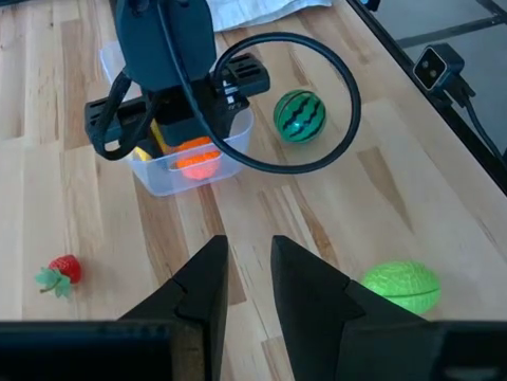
Q1. If the gripper were to line up with the container at pixel 190,168, would it shift left or right? Answer in a sentence.
A1. It's left for the container at pixel 190,168.

Q2. How far must I translate sideways so my jaws align with the strawberry at pixel 58,275 (mm)? Tell me briefly.
A2. Should be 172 millimeters to the left.

Q3. How far should I advance the hand so its fingertips are level with the container at pixel 190,168 (mm)? Tell me briefly.
A3. 257 millimeters ahead.

Q4. Along the approach vector, what's the offset from the TCP to the strawberry at pixel 58,275 (mm)? Tell me briefly.
A4. 187 millimeters from the fingertips.

